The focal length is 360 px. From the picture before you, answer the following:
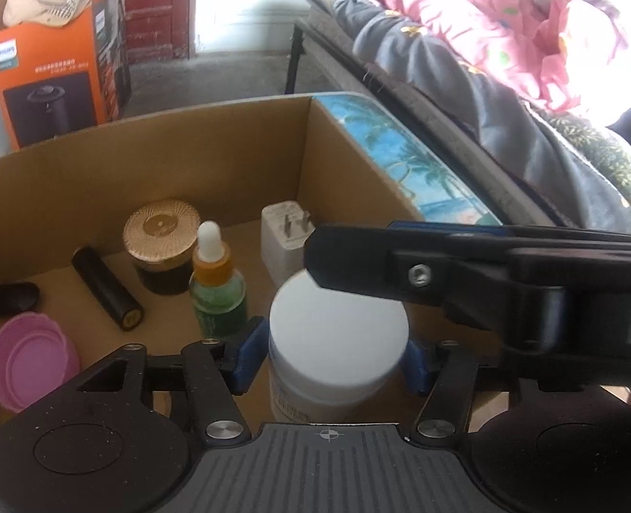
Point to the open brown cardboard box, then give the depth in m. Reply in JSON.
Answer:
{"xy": [91, 176], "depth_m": 0.200}

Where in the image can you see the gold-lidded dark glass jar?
(161, 245)

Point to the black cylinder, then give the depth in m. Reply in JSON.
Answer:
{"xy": [108, 293], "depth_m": 0.213}

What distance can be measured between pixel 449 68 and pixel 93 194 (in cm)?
55.2

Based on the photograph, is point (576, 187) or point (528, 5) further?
point (528, 5)

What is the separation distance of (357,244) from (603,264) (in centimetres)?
6.1

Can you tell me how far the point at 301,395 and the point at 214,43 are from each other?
197.7 centimetres

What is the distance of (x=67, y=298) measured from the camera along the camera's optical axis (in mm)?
220

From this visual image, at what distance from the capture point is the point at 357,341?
0.349 feet

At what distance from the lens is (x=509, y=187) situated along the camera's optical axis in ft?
1.343

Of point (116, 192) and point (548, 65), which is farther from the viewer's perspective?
point (548, 65)

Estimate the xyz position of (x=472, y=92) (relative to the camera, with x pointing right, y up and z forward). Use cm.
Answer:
(23.4, 24.5, 46.0)

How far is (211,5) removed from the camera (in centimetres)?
143.2

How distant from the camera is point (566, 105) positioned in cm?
48.5

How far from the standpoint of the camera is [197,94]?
1361mm

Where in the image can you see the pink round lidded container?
[32,362]

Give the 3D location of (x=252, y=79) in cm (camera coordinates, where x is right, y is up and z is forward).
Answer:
(-29.8, 80.8, 149.1)

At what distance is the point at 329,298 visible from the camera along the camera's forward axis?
11.1 cm

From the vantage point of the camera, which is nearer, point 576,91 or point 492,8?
point 576,91

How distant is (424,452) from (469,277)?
0.109 feet

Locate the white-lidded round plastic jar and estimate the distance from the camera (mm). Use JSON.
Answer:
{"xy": [337, 352], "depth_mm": 105}

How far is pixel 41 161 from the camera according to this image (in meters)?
0.173
